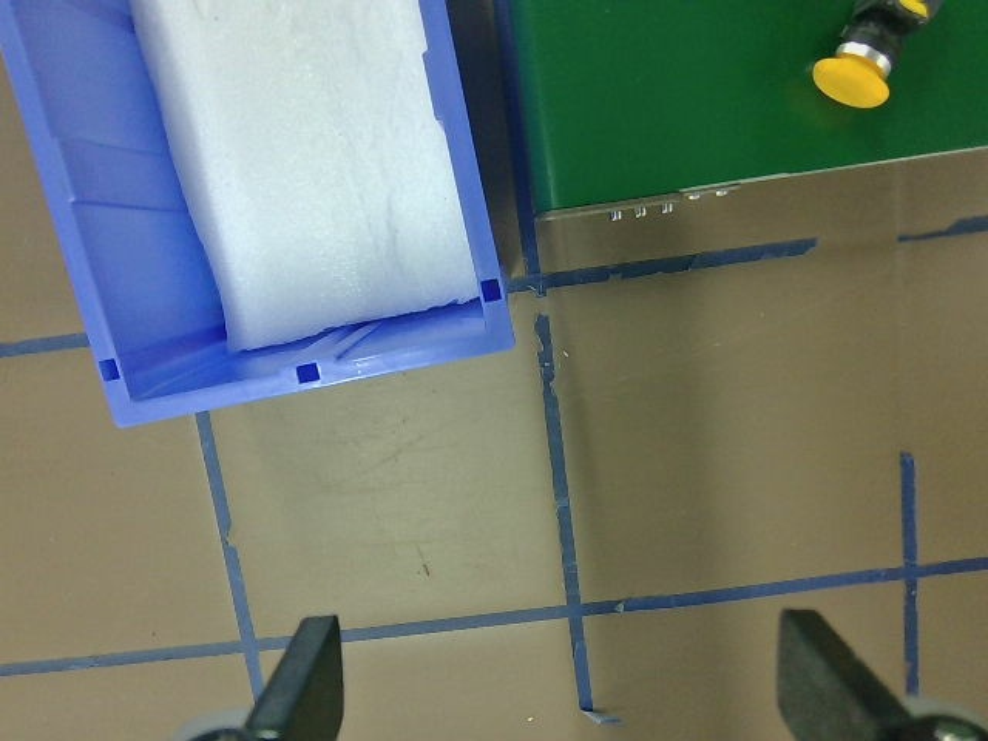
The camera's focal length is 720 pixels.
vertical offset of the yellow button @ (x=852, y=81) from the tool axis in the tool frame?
It's 18.0 centimetres up.
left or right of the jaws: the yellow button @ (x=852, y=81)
From what I can see, right.
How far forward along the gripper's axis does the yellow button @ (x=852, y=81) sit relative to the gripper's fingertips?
21.8 centimetres from the fingertips.
